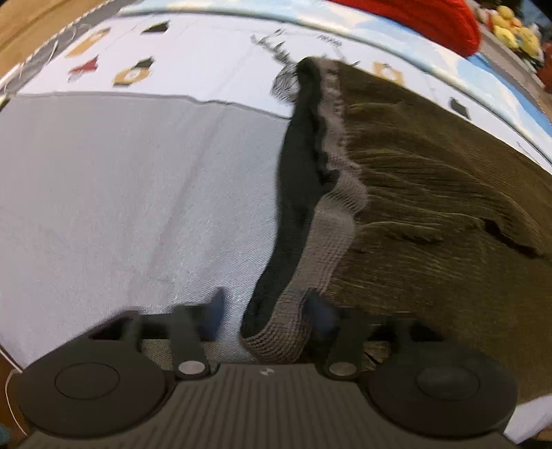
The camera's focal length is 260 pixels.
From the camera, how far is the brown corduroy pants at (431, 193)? It's about 22.2 cm away.
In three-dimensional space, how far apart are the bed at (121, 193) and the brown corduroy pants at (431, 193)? Estimated: 30.4 cm.
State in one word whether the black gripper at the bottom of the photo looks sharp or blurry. Blurry
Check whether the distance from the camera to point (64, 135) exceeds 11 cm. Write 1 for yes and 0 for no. 1
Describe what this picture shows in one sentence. A dark brownish piece of fabric lies partly folded on a grey and white printed sheet, with the blurry black gripper in the foreground.
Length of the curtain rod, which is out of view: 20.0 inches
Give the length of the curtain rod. The curtain rod is 20.0 inches long.
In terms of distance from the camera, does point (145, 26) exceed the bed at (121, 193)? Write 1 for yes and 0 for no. 1
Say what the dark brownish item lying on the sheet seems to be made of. Soft woven fabric
